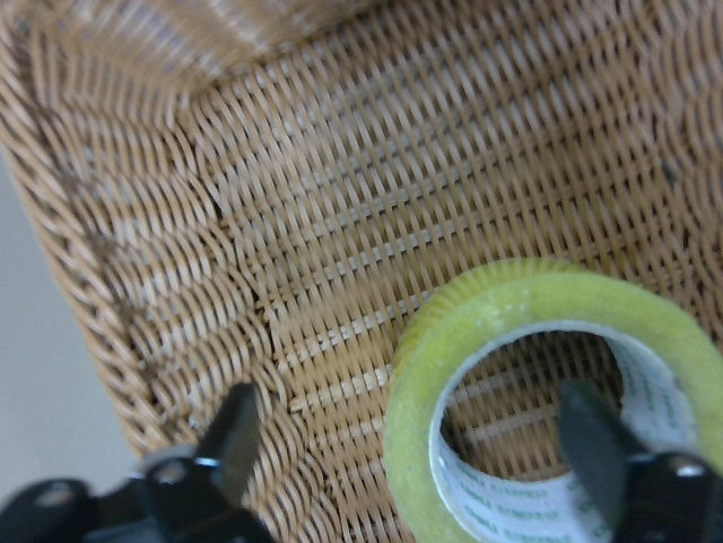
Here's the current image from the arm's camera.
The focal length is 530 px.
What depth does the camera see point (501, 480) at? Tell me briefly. Around 0.218 metres.
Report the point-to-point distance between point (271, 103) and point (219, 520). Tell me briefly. Around 0.166 metres.
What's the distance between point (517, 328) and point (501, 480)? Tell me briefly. Roughly 0.095 metres.
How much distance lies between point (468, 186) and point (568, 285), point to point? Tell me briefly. Somewhere around 0.067 metres.
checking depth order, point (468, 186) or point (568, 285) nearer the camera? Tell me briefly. That's point (568, 285).
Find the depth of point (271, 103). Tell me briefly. Around 0.209 metres.
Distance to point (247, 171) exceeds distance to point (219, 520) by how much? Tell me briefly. 0.132 metres more distance.
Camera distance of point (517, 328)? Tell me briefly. Approximately 0.154 metres.
